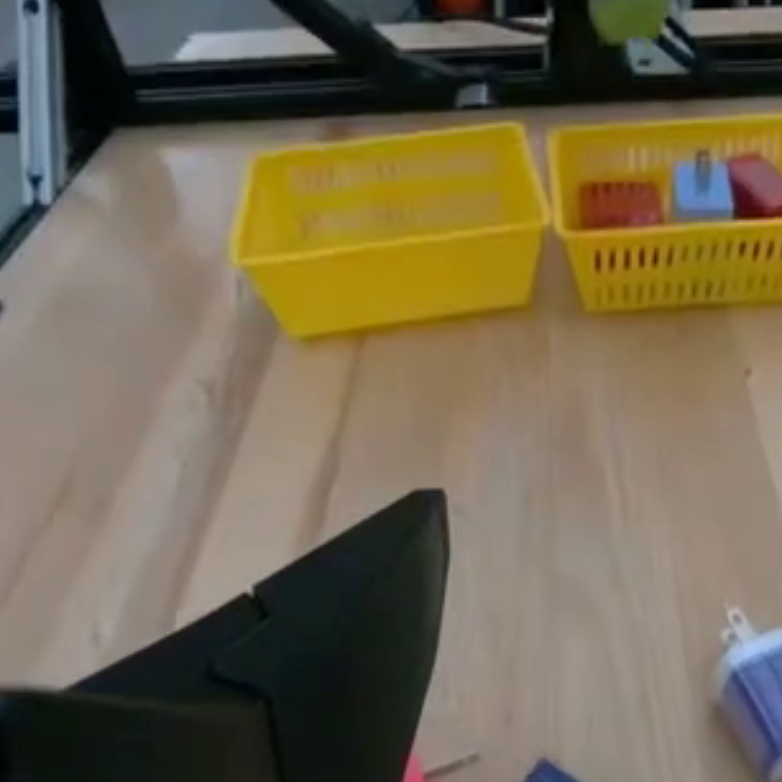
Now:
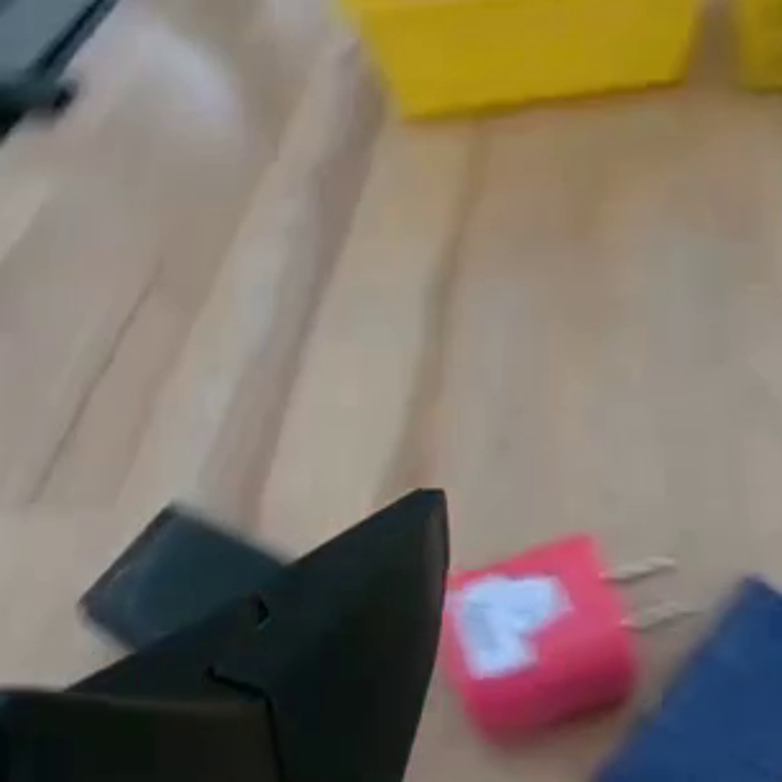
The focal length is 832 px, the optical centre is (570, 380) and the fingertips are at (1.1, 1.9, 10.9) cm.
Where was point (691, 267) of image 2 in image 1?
[524, 472]
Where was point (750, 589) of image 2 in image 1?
[542, 767]
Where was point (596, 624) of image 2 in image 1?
out of view
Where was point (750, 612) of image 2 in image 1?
out of view
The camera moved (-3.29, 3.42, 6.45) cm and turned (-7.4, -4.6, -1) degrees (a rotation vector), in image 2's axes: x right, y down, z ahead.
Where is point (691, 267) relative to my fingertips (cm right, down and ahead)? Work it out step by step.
Match in image 1: (524, 472)
Lens distortion: small
Without the rotation = (524, 472) rotated by (7.4, 4.6, 1) degrees = (590, 364)
Shift in x = 590 - 691 = -101 px
Pixels from centre = 590 - 570 = 20 px
Depth = (focal length * move right - pixels from centre * move ahead) / shift = (832 * (-3.29) - 20 * 6.45) / (-101) = (-2737.28 - 129) / (-101) = -2866.28 / (-101) = 28.4 cm
Right of the camera = (x - centre x) * depth / focal length = (691 - 570) * 28.4 / 832 = 4.1 cm
Down from the camera = (y - centre y) * depth / focal length = (267 - 380) * 28.4 / 832 = -3.9 cm
Offset = (right, down, depth) - fingertips = (4.1, -3.9, 28.4) - (1.1, 1.9, 10.9) = (3.0, -5.8, 17.5) cm
If I closed now, would that point be between the fingertips? no
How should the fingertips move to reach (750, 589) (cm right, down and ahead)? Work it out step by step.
Match in image 1: (542, 767)
Lens distortion: small
Without the rotation = (542, 767) rotated by (7.4, 4.6, 1) degrees = (603, 643)
Shift in x = 603 - 750 = -147 px
Pixels from centre = 603 - 570 = 33 px
Depth = (focal length * move right - pixels from centre * move ahead) / shift = (832 * (-3.29) - 33 * 6.45) / (-147) = (-2737.28 - 212.85) / (-147) = -2950.13 / (-147) = 20.1 cm
Right of the camera = (x - centre x) * depth / focal length = (750 - 570) * 20.1 / 832 = 4.3 cm
Down from the camera = (y - centre y) * depth / focal length = (589 - 380) * 20.1 / 832 = 5.0 cm
Offset = (right, down, depth) - fingertips = (4.3, 5.0, 20.1) - (1.1, 1.9, 10.9) = (3.2, 3.1, 9.2) cm
If I closed now, would that point be between the fingertips? no
